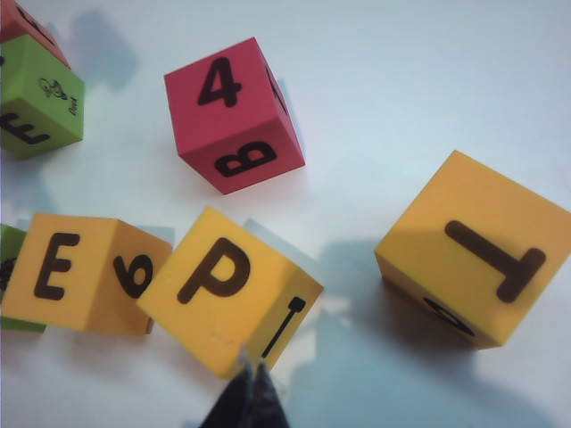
### how far till the fingertips are even with the green block located at (42, 91)
[cm]
Approx. 18.9 centimeters

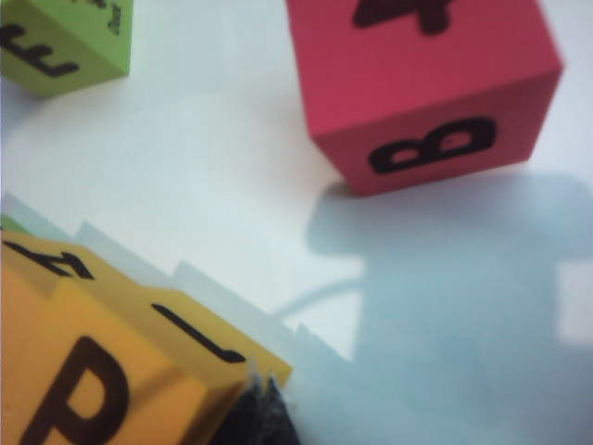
### how far till the fingertips are even with the green block located at (62, 45)
[cm]
Approx. 11.3 centimeters

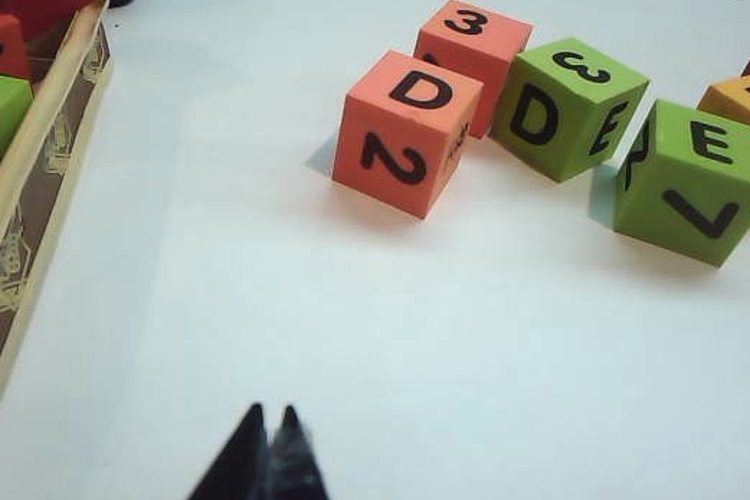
### how far till the fingertips are even with the green block located at (694, 177)
[cm]
Approx. 18.8 centimeters

